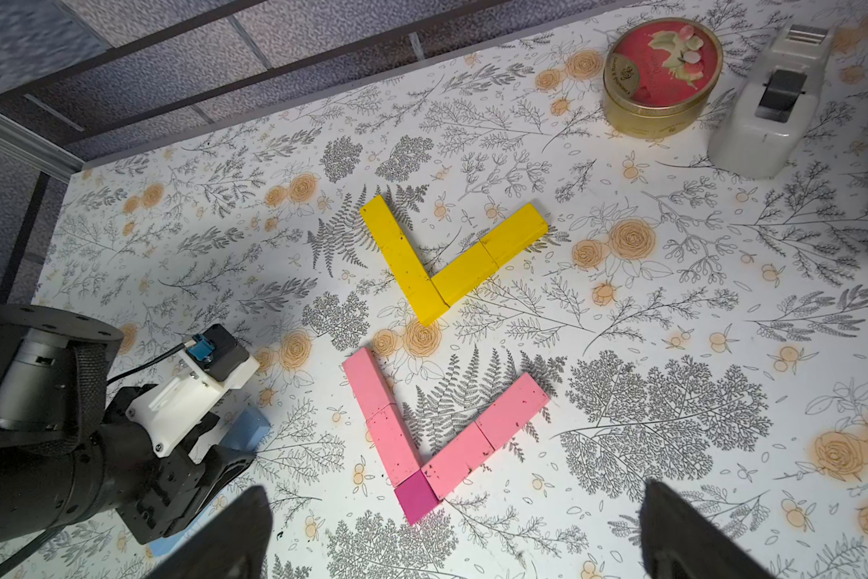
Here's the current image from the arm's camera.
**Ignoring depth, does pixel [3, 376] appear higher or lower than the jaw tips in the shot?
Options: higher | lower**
higher

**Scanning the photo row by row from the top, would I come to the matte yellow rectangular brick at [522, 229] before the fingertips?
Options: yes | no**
yes

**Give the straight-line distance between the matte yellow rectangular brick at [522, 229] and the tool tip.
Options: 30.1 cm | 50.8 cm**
30.1 cm

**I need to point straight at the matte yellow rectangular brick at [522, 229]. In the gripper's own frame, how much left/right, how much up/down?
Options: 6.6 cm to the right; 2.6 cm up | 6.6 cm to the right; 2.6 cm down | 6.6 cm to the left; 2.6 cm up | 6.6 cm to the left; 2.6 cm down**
6.6 cm to the right; 2.6 cm down

